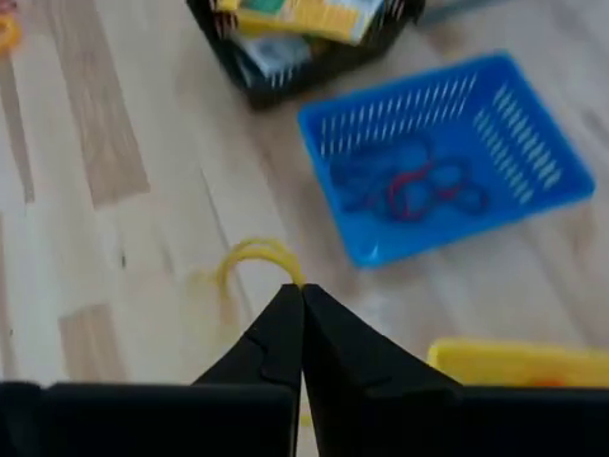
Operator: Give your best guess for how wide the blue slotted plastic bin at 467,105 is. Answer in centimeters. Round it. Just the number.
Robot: 15
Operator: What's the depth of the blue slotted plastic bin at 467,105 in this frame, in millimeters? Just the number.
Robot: 313
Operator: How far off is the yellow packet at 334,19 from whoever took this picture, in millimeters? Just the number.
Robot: 288
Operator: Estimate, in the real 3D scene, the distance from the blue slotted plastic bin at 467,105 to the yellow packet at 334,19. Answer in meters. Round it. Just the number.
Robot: 0.12
